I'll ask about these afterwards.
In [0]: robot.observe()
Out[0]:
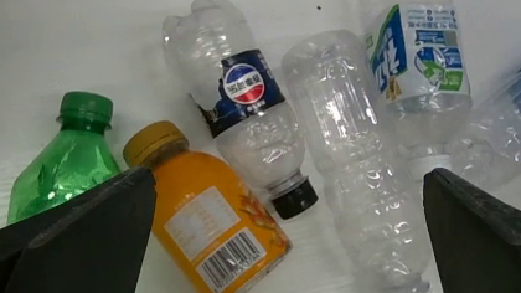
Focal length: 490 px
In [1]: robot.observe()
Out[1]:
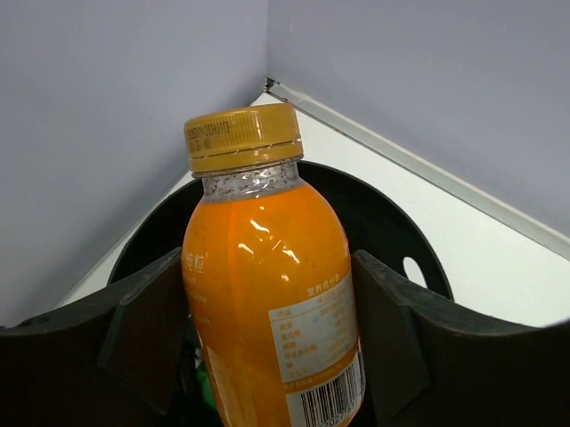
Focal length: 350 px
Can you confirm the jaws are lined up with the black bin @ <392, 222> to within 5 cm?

No.

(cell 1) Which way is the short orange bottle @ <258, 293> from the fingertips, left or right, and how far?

Left: 0.3 cm.

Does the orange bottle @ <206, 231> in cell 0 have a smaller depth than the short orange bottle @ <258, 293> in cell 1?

No.

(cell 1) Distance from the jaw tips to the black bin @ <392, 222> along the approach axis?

6.1 cm.

